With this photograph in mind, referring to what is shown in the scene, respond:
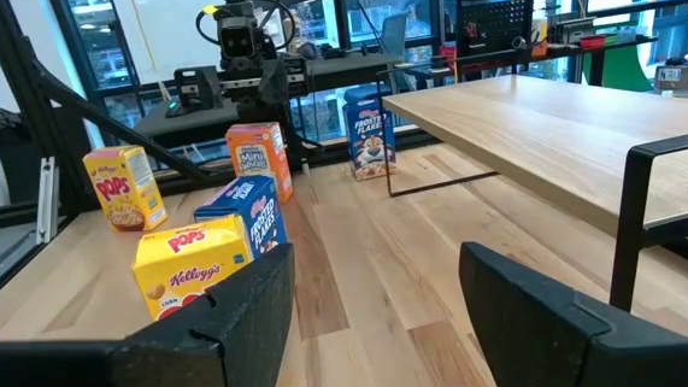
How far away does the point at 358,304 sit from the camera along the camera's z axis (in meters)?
0.37

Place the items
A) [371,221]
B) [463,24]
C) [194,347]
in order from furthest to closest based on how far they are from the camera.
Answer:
1. [463,24]
2. [371,221]
3. [194,347]

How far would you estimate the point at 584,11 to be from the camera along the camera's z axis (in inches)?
127.69

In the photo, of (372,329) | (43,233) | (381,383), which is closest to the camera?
(381,383)

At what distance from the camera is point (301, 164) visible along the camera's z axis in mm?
751

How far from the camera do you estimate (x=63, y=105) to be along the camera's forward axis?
65.1 cm

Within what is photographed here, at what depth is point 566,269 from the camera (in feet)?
1.23

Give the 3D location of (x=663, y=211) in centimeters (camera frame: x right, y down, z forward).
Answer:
(14.2, 0.8, 17.1)

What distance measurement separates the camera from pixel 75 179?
0.68m

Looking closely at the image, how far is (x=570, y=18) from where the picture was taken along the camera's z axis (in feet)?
8.73

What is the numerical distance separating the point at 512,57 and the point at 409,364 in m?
2.49

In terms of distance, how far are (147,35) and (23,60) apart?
299.6cm

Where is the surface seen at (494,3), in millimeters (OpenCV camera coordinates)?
(896, -1134, 2300)

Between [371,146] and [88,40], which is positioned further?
[88,40]

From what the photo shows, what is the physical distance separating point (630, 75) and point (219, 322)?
381.9 cm

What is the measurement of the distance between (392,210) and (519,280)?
0.47 meters

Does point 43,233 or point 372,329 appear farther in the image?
point 43,233

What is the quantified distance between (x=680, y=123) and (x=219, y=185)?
0.67 metres

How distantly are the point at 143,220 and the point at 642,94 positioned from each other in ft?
2.08

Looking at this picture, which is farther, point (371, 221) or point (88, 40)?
point (88, 40)

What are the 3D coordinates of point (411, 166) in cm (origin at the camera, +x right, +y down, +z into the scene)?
(11.9, -4.7, 68.9)

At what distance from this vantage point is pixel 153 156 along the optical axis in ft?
2.29

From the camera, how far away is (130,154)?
55.3 cm
